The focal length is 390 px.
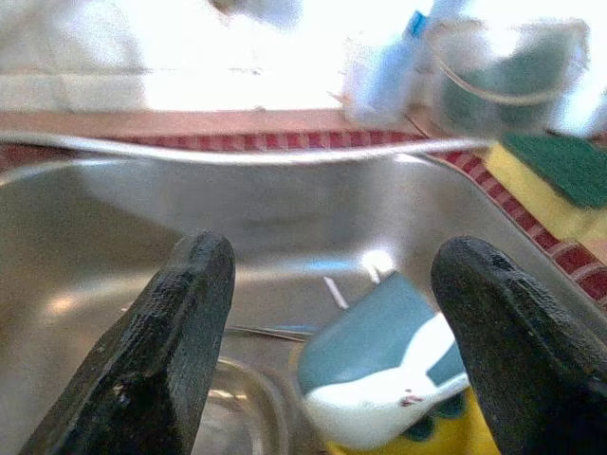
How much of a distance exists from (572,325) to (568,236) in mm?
199

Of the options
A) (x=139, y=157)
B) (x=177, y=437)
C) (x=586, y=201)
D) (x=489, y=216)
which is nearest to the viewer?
(x=177, y=437)

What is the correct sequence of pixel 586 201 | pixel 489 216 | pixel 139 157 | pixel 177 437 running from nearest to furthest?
pixel 177 437
pixel 586 201
pixel 489 216
pixel 139 157

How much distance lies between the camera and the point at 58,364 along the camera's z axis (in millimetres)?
323

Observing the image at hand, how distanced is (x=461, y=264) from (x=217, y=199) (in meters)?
0.287

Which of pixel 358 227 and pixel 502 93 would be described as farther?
pixel 358 227

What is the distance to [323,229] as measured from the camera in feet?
1.275

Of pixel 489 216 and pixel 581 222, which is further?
pixel 489 216

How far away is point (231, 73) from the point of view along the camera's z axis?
1.231ft

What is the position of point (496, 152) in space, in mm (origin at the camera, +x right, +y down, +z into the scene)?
(143, -55, 287)

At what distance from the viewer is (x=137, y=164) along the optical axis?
0.320m

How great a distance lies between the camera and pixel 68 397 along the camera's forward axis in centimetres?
5.5

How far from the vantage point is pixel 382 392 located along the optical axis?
0.213 meters

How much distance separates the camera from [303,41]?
36.7cm

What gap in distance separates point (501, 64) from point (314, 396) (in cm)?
27.6

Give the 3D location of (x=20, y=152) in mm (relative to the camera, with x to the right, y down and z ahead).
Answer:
(-230, -59, 306)

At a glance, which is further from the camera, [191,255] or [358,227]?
[358,227]

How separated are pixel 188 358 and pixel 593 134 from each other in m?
0.422

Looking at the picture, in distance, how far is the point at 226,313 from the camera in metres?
0.098

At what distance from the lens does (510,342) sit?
0.071 meters

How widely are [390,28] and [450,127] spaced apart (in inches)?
3.81

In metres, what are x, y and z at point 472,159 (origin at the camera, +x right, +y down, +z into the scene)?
(0.136, -0.053, 0.311)

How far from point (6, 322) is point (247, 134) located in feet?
0.818
